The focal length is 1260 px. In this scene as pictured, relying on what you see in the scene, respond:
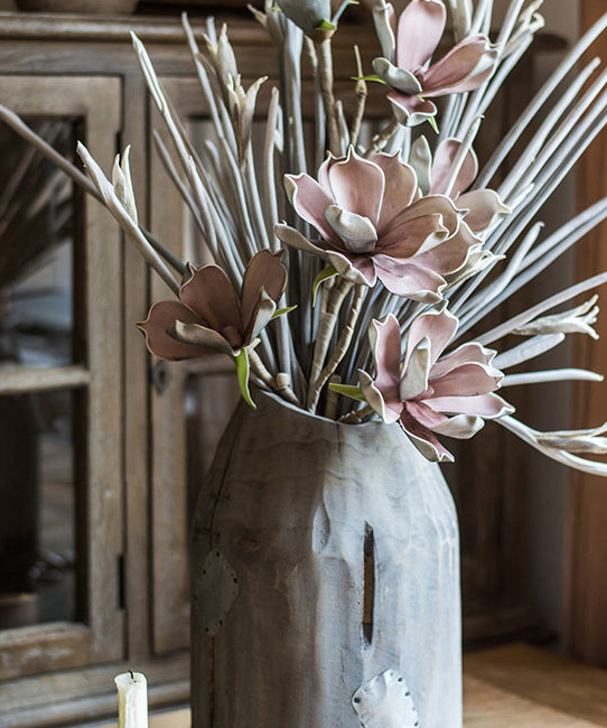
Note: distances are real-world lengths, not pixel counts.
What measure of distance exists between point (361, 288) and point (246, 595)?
28cm

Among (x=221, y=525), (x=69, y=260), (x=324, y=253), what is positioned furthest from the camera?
(x=69, y=260)

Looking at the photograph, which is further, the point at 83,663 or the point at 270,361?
the point at 83,663

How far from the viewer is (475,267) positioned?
944 mm

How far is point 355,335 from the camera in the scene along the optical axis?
1077 millimetres

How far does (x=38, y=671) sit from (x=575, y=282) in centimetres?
84

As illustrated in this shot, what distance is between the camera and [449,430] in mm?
932

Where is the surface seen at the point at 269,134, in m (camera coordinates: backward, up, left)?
(-1.01, 0.18, 0.03)

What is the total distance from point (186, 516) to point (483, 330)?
45 centimetres

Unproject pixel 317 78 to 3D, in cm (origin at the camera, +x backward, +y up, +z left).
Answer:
(-108, 24, -1)

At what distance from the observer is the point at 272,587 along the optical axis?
3.43ft

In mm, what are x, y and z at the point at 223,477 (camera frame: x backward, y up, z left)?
(-1091, -98, 69)

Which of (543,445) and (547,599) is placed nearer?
(543,445)

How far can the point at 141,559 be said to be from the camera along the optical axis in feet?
4.91

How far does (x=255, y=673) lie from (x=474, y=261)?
395 mm

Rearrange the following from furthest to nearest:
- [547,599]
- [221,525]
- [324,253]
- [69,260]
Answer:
[547,599]
[69,260]
[221,525]
[324,253]

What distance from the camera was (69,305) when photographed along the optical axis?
146cm

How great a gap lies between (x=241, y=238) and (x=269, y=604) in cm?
31

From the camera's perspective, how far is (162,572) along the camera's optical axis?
4.94 feet

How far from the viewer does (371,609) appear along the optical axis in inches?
41.4

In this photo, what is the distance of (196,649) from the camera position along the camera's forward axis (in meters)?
1.12

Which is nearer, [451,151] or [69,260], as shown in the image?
[451,151]

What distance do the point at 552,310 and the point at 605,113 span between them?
2.06 ft
